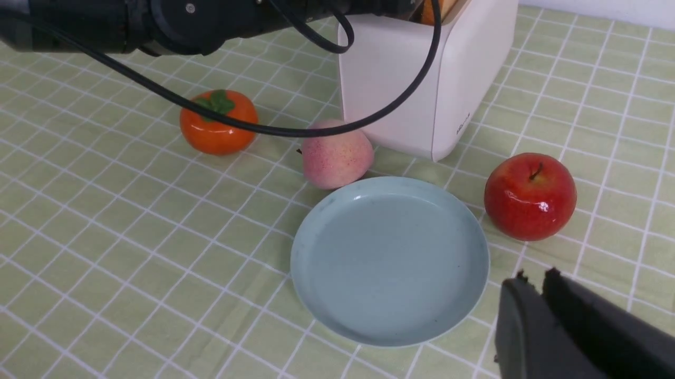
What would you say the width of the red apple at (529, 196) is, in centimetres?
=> around 8.0 cm
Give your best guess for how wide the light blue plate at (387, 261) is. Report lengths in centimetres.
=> around 18.6 cm
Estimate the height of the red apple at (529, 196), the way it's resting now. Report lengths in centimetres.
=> around 7.5 cm
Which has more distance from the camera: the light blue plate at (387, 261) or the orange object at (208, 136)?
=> the orange object
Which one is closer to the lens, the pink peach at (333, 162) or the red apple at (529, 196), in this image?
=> the red apple
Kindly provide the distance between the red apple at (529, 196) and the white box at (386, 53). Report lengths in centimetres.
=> around 18.0 cm
